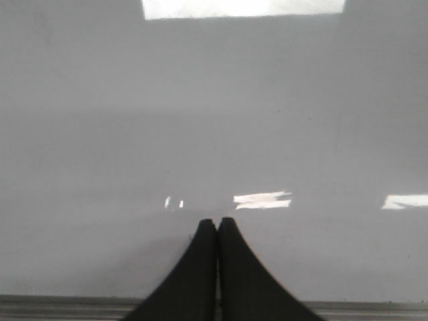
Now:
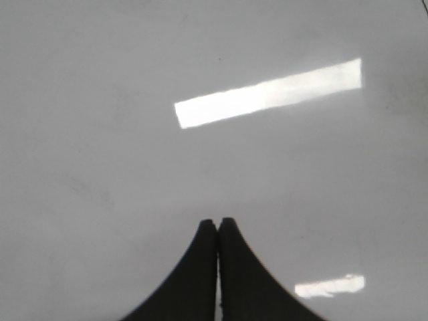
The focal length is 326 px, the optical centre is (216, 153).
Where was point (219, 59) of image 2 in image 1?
out of view
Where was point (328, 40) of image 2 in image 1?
out of view
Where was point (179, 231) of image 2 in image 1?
[135, 82]
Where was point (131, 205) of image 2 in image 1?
[75, 39]
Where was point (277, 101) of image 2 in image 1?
out of view
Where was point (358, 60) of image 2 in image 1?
out of view
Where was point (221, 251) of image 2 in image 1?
on the gripper
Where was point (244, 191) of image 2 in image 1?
[222, 48]
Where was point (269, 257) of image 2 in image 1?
[236, 127]
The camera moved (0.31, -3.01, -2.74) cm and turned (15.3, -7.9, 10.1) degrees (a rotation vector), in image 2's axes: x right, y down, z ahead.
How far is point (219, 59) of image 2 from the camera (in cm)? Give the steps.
In image 1: out of view, so can't triangulate
Depth ~ 21.2 cm
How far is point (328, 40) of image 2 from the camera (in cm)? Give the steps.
In image 1: out of view, so can't triangulate
Depth ~ 20.4 cm
